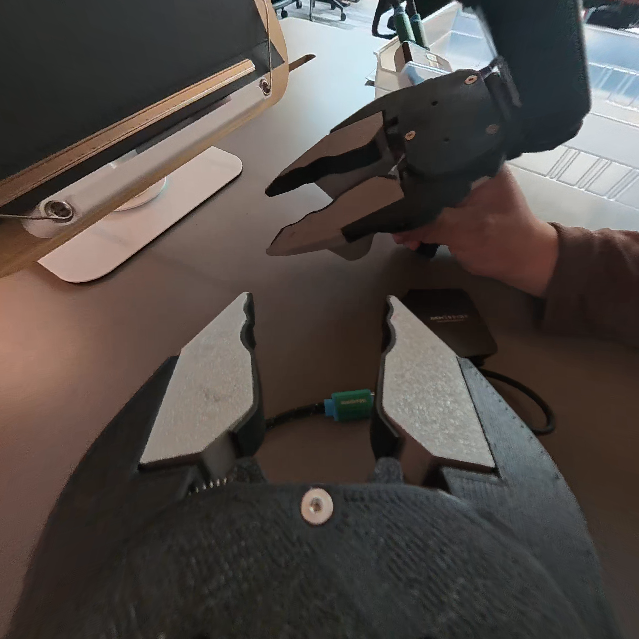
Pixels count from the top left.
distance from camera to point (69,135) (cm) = 15.1
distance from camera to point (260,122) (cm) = 37.7
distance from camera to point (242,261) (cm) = 25.4
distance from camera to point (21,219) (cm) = 14.3
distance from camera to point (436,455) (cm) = 6.2
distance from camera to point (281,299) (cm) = 23.4
